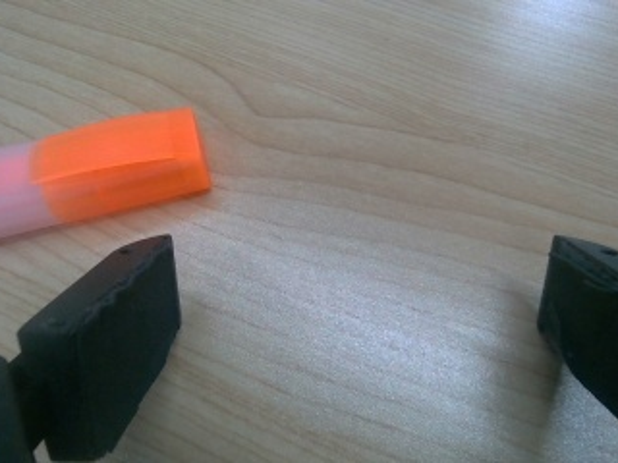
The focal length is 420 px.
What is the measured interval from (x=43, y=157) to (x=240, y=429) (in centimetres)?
8.3

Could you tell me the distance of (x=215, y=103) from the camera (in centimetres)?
13.6

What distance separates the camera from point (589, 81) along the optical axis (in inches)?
5.35

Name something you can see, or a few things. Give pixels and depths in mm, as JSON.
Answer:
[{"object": "orange cap", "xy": [120, 164], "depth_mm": 107}]

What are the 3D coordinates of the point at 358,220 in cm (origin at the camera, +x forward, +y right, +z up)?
(11.5, 1.4, 0.3)

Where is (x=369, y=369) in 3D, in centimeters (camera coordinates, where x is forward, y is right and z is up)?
(9.7, 1.4, -3.2)

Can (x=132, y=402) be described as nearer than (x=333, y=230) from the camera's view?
Yes

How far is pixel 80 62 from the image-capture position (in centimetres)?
14.6

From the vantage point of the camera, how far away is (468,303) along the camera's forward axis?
0.340 feet

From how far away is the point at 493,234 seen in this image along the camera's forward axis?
0.367ft

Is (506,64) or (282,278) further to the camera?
(506,64)

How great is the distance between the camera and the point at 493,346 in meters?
0.099

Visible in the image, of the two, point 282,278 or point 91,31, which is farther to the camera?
point 91,31

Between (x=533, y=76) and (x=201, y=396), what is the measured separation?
0.461 feet

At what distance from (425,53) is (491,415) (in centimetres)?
11.6

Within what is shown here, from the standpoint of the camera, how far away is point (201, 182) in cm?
11.5

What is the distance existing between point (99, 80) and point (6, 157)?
0.046m

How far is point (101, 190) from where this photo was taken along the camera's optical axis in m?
0.108
